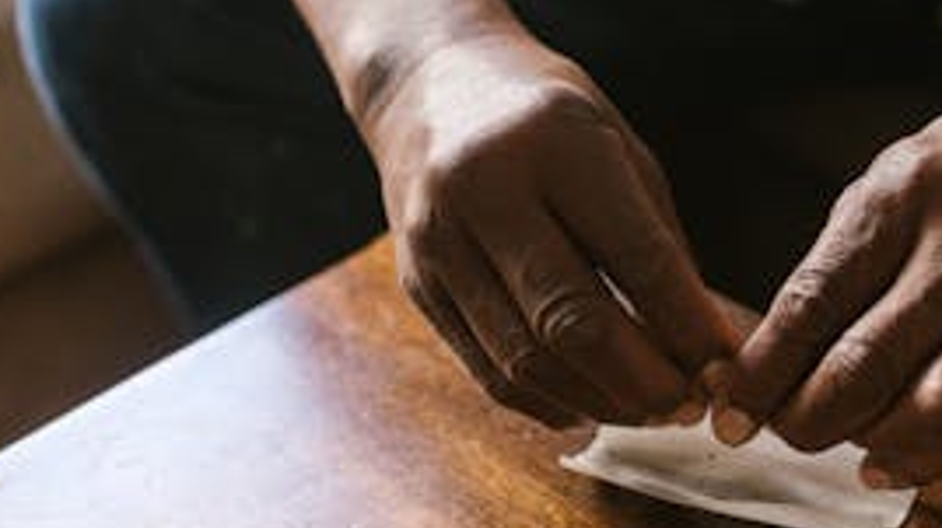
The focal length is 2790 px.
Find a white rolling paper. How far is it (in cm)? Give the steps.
Position in the image: (747, 480)
Edges: (565, 456), (905, 512)
Size in pixels = √((905 − 565)² + (512 − 456)²) = 345 px
True size ≈ 10.0 cm
Depth = focal length × true size ÷ size in pixels = 2790 × 10.0 ÷ 345 = 80.9 cm
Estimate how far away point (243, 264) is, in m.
1.07
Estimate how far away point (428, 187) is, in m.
0.79
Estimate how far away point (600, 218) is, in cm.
77.8
